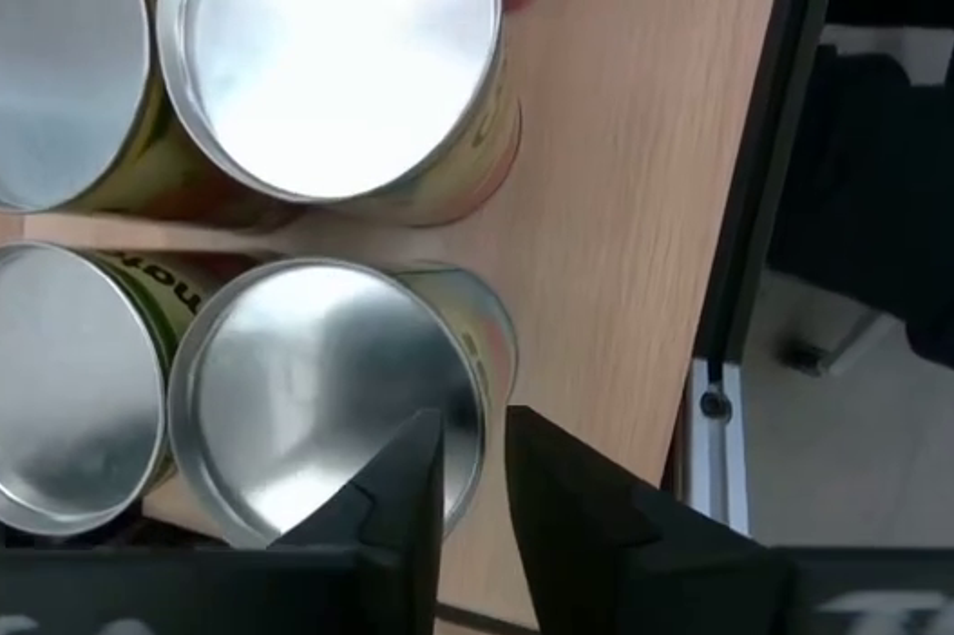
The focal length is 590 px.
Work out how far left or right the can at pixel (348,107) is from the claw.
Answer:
left by 23 millimetres
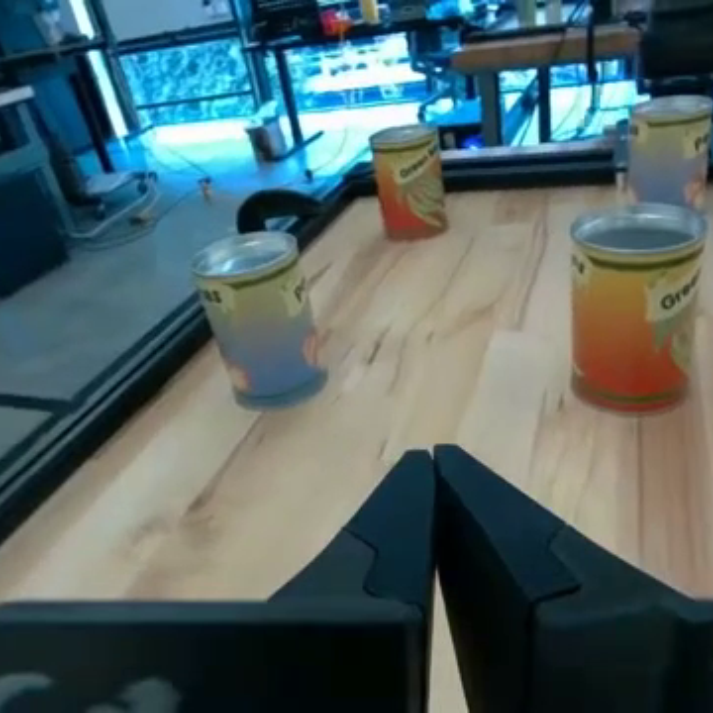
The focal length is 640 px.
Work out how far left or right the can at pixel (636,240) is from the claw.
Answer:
right by 124 millimetres
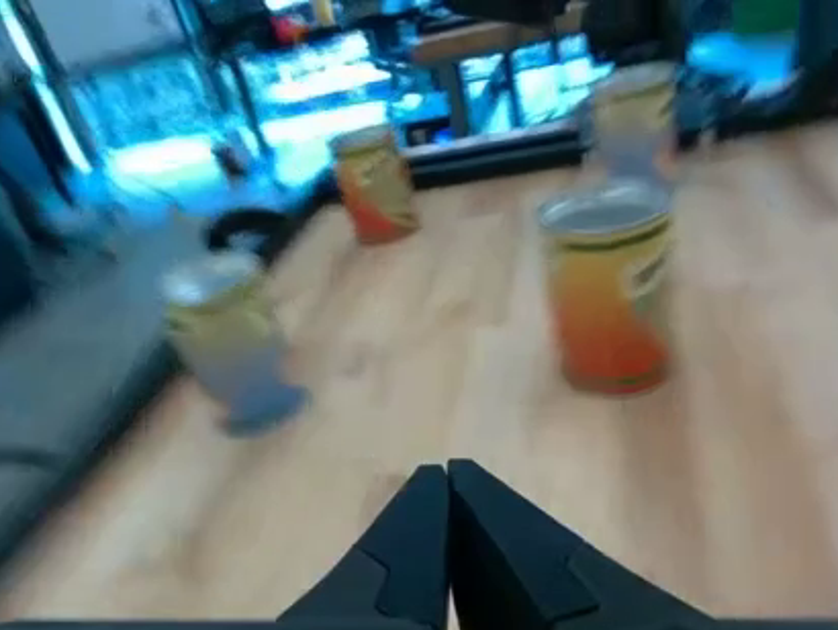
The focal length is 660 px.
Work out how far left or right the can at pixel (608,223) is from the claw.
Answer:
right by 98 millimetres
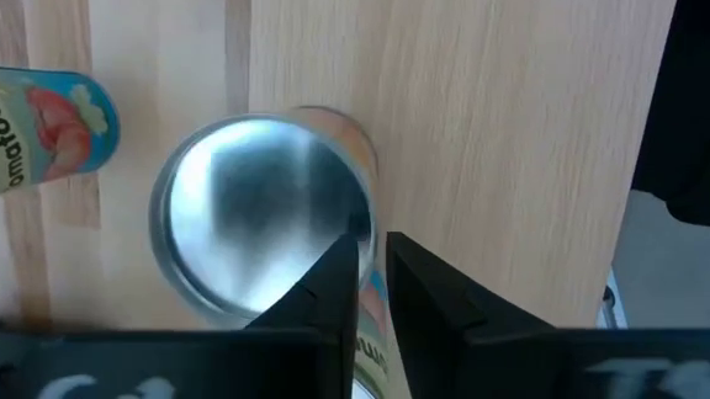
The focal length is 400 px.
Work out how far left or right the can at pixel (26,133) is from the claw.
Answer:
left by 157 millimetres
